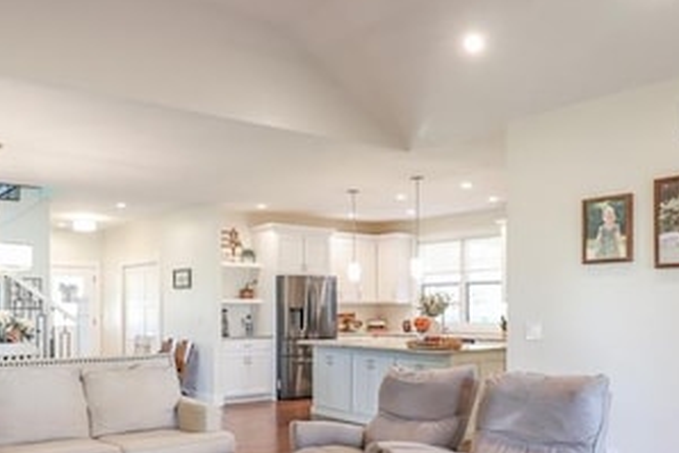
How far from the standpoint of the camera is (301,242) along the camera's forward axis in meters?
9.16

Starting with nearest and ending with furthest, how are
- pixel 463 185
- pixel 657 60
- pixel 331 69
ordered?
pixel 657 60
pixel 331 69
pixel 463 185

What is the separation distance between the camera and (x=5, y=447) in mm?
3527

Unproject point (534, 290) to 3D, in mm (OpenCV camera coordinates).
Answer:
(1370, 477, 4752)

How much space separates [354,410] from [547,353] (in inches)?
103

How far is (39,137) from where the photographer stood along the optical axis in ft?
17.3

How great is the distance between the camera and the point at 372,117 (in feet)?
18.5

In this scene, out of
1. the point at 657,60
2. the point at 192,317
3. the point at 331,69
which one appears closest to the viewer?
the point at 657,60

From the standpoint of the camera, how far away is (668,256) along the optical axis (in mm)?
4059

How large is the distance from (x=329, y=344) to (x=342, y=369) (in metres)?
0.31

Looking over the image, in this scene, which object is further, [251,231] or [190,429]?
[251,231]

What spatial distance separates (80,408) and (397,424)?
6.39ft

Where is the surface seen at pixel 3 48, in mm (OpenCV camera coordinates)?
(-1963, -1008, 3950)

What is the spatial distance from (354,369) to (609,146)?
3367mm

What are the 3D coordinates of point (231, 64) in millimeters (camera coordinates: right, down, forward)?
(-777, -1107, 4859)

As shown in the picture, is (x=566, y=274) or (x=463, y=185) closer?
(x=566, y=274)

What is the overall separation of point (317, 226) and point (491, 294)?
2620mm

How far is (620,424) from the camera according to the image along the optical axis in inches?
163

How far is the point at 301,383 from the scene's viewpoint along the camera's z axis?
8.76 m

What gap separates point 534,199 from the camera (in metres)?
4.84

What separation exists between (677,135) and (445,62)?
60.7 inches

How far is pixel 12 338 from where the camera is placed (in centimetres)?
602

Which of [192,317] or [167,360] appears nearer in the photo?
[167,360]
